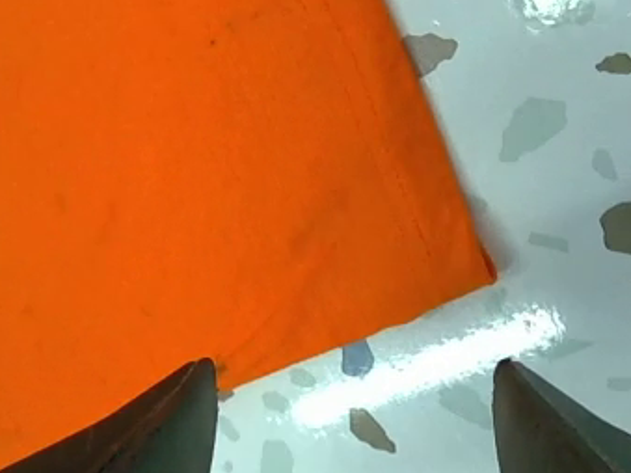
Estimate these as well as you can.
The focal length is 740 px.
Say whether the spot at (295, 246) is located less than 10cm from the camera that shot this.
No.
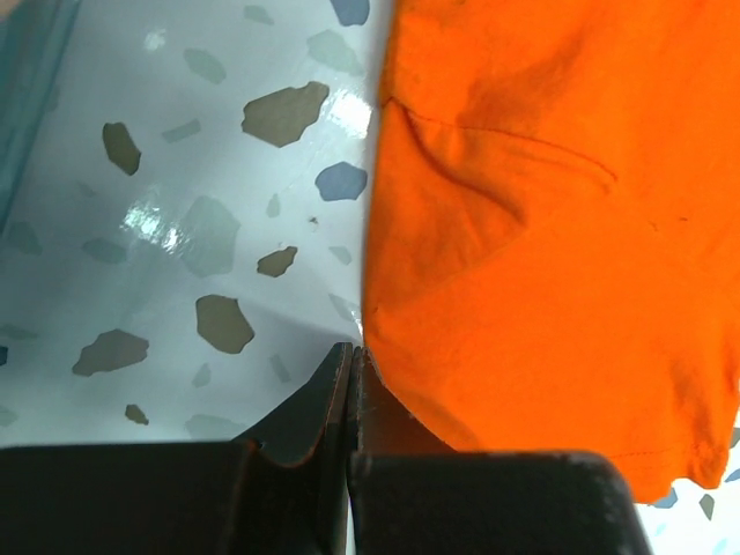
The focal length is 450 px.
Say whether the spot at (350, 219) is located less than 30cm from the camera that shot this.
Yes.
